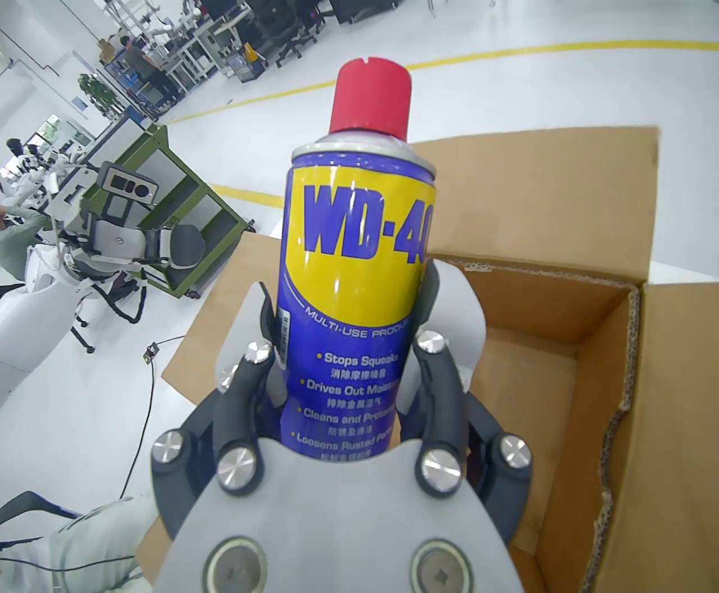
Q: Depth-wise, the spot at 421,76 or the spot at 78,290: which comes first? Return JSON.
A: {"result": "spot at 78,290"}
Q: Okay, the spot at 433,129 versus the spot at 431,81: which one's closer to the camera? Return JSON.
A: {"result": "spot at 433,129"}
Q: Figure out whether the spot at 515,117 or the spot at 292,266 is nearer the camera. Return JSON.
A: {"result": "spot at 292,266"}
